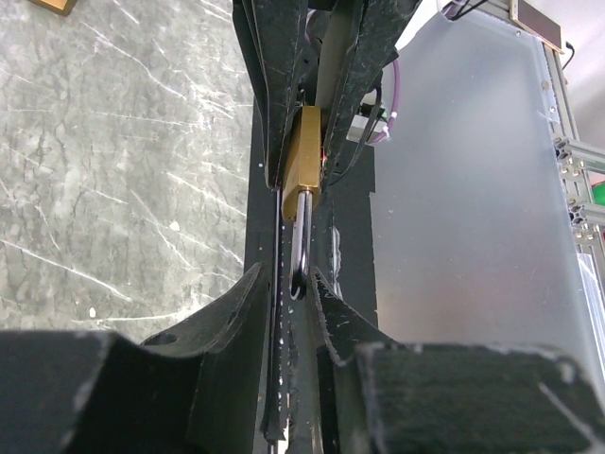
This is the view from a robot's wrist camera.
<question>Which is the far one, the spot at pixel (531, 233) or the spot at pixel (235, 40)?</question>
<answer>It would be the spot at pixel (531, 233).</answer>
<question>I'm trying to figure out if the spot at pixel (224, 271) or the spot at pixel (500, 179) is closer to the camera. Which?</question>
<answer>Pretty sure it's the spot at pixel (224, 271).</answer>
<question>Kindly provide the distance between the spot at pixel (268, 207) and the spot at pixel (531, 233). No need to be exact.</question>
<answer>0.42m or so.</answer>
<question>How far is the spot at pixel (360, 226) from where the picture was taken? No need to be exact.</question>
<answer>Estimated at 0.45m.</answer>
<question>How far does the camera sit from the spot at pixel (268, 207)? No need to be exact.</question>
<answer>It's about 0.42m away.</answer>
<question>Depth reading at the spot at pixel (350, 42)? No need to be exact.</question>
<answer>Approximately 0.11m.</answer>
